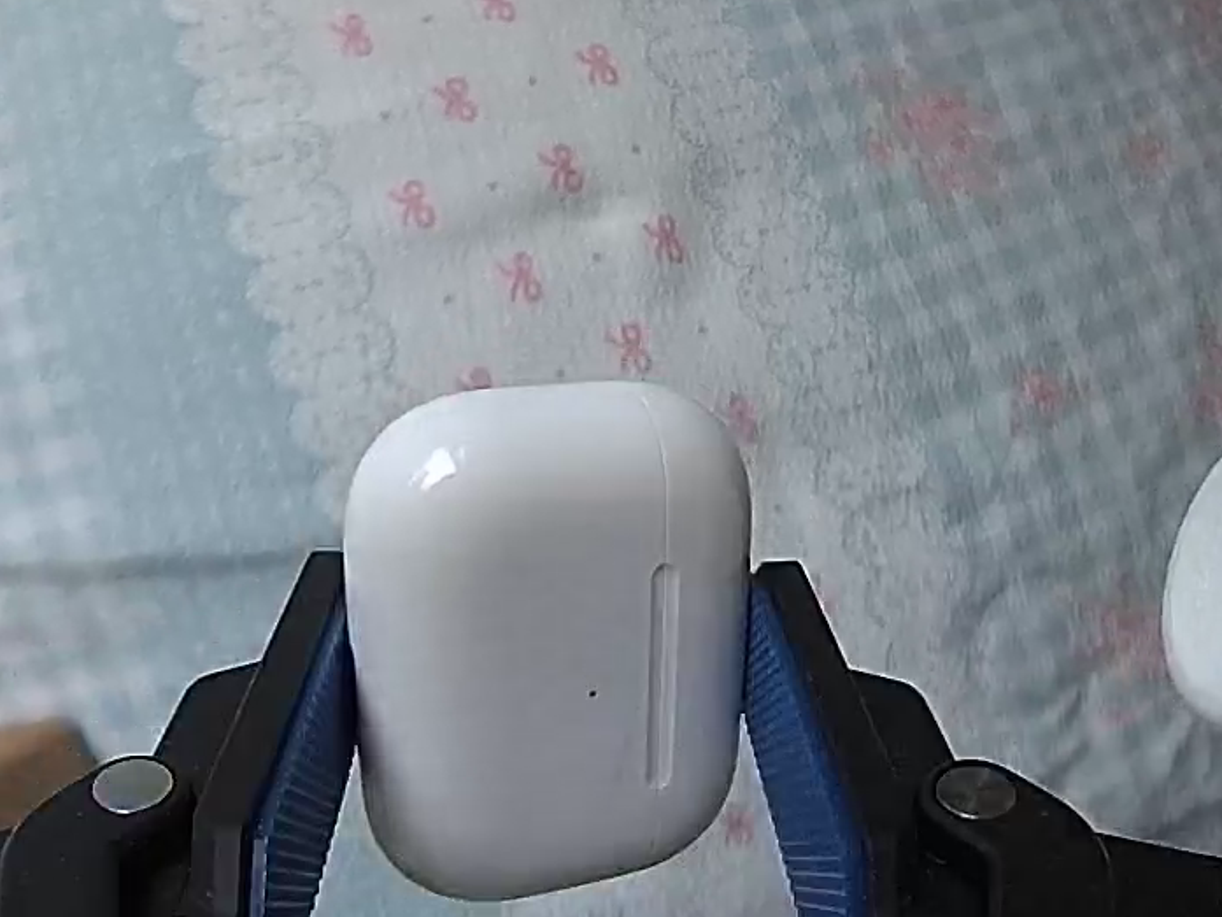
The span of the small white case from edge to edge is 39 millimeters.
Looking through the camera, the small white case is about 101 millimeters away.
